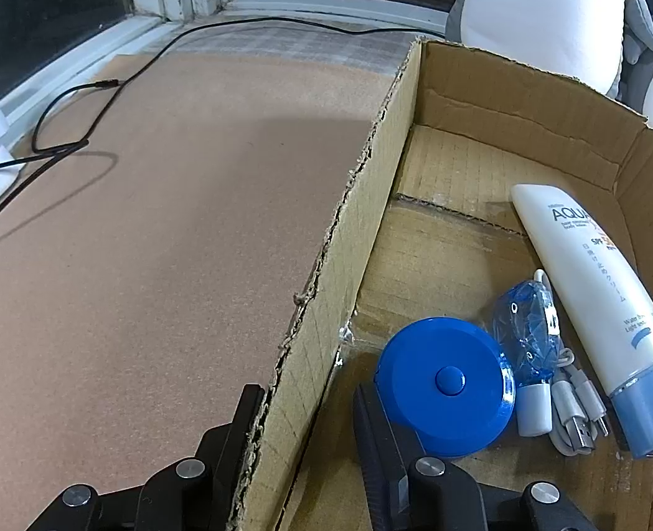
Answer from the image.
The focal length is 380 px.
Give an estimate of the distance between the surface at (246, 405) and the surface at (591, 336). A rough figure will do.

roughly 5 inches

Need to know the nearer one: the surface at (75, 382) or the surface at (542, 42).

the surface at (75, 382)

What's the distance to the surface at (497, 28) from the camera position? A rough figure will do.

roughly 10 inches

Compared with the surface at (246, 405), is the surface at (256, 261) closer to the camera?

nope

